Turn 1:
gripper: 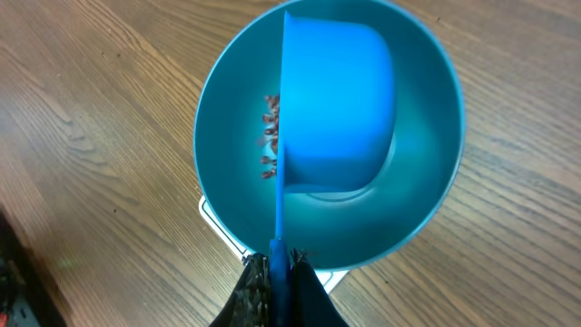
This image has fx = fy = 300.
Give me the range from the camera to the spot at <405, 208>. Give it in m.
0.186
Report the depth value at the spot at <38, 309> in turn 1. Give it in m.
0.393
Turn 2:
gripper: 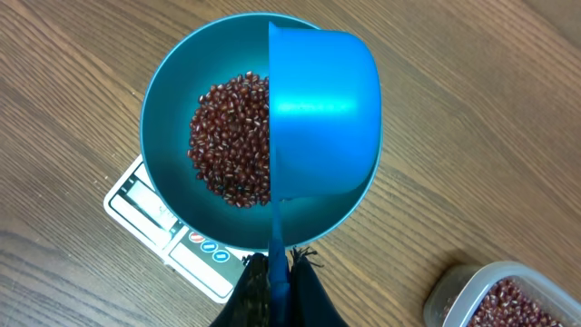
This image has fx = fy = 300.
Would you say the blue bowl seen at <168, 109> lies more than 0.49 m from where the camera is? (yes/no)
No.
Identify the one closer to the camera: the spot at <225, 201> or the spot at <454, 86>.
spot at <225, 201>
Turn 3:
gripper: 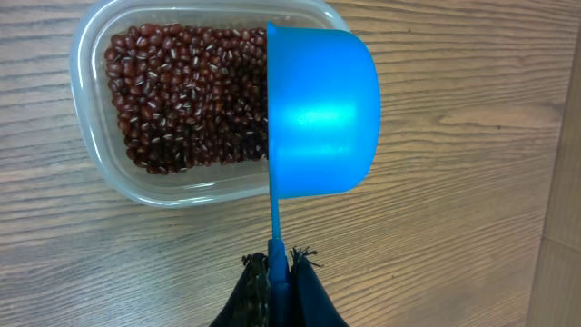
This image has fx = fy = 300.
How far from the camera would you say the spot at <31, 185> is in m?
0.198
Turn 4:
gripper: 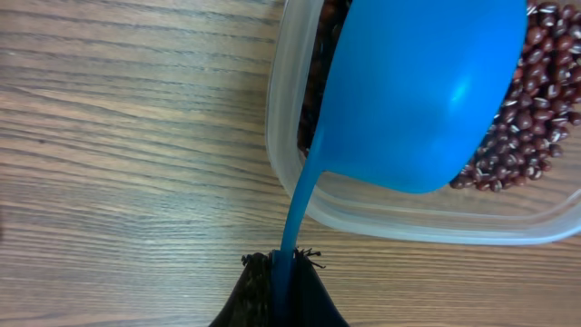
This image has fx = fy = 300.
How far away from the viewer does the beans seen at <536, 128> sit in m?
0.145
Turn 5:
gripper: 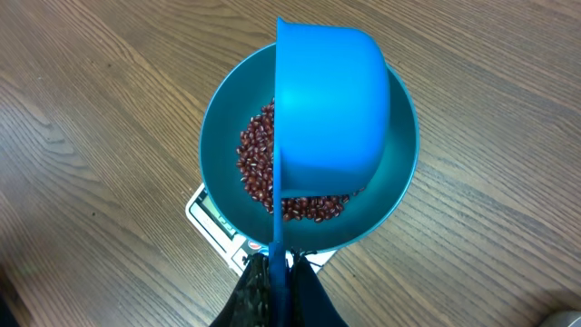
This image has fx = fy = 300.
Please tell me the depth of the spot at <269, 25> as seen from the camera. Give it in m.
0.364
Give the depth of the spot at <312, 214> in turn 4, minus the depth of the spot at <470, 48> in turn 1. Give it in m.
-0.038
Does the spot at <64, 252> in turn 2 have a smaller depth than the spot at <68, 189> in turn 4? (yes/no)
No.
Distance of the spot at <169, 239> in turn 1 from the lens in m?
0.338
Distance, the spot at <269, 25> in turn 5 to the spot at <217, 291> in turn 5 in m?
0.318
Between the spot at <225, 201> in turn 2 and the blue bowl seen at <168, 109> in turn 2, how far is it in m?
0.088
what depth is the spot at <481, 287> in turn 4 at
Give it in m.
0.258
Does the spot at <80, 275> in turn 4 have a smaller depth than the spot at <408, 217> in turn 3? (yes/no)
Yes.
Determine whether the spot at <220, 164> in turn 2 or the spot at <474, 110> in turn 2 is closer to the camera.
spot at <220, 164> in turn 2
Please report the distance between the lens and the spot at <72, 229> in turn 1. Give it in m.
0.405
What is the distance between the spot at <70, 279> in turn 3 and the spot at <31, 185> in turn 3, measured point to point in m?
0.076
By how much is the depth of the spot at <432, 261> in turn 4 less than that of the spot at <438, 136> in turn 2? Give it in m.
0.089
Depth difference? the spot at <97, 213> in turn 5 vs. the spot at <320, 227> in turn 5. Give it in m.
0.124
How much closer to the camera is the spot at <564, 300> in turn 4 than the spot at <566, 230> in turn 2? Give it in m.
0.055
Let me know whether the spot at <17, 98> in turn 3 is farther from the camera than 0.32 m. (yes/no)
No.
